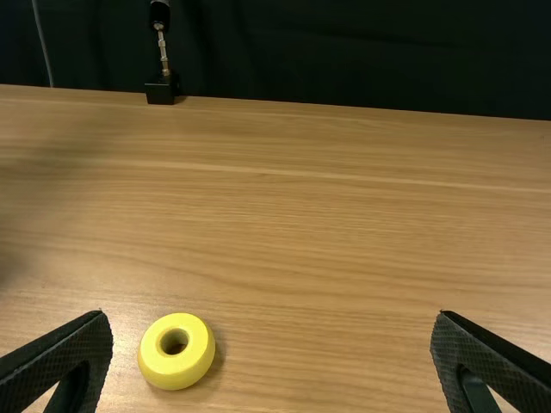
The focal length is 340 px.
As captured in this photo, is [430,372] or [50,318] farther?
[50,318]

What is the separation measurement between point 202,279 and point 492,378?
237 millimetres

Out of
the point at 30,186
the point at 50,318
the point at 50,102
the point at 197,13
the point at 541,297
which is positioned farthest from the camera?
the point at 197,13

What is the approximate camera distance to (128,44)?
0.674m

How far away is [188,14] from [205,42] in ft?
0.190

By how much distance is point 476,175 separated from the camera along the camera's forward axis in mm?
426

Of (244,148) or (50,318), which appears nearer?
(50,318)

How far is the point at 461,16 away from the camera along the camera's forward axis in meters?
0.564

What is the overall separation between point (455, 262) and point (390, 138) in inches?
9.84

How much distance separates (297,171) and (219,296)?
0.203m

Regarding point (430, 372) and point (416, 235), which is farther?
point (416, 235)

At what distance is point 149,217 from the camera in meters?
0.340

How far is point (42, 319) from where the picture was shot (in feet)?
0.806

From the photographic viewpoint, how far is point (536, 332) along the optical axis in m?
0.252

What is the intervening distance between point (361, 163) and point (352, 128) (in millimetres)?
104

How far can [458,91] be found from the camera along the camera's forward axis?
0.632m

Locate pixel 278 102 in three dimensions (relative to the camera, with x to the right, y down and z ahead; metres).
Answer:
(0.015, -0.186, 0.590)

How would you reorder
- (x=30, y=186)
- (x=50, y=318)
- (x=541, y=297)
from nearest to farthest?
(x=50, y=318) < (x=541, y=297) < (x=30, y=186)

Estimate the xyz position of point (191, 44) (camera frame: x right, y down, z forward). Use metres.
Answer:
(-0.160, -0.333, 0.675)

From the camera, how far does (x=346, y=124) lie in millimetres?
532

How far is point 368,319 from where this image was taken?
0.841ft

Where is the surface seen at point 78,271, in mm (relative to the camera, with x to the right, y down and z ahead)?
(-163, 54, 282)

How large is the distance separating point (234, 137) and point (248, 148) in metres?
0.038
